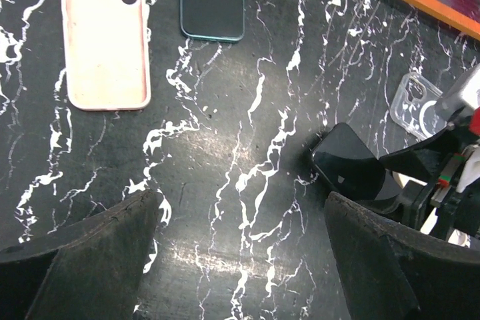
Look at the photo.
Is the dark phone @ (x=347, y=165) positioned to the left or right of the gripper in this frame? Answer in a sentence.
The dark phone @ (x=347, y=165) is positioned to the gripper's right.
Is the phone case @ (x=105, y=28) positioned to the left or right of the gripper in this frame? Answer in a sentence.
The phone case @ (x=105, y=28) is positioned to the gripper's left.
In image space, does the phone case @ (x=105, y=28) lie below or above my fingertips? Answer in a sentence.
The phone case @ (x=105, y=28) appears above the fingertips in the 2D image.
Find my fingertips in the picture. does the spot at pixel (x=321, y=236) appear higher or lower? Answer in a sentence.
The spot at pixel (x=321, y=236) is lower in the picture.
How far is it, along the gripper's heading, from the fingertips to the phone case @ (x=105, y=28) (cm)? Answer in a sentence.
In the pointing direction, the distance still to close between the jaws and the phone case @ (x=105, y=28) is 20.9 cm.
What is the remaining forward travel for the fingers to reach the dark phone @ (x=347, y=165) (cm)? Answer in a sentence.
Only counting the approach direction, the dark phone @ (x=347, y=165) is forward of the fingertip plane by 13.0 cm.
